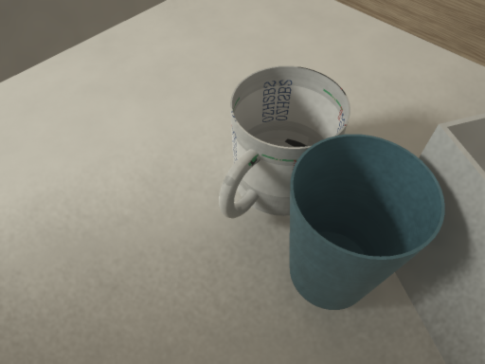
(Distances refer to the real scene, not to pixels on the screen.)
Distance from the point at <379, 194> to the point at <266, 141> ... 12.5 centimetres
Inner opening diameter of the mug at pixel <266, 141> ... 7.6 centimetres
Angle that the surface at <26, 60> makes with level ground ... 90°
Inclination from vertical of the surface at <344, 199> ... 5°
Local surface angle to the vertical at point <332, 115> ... 1°
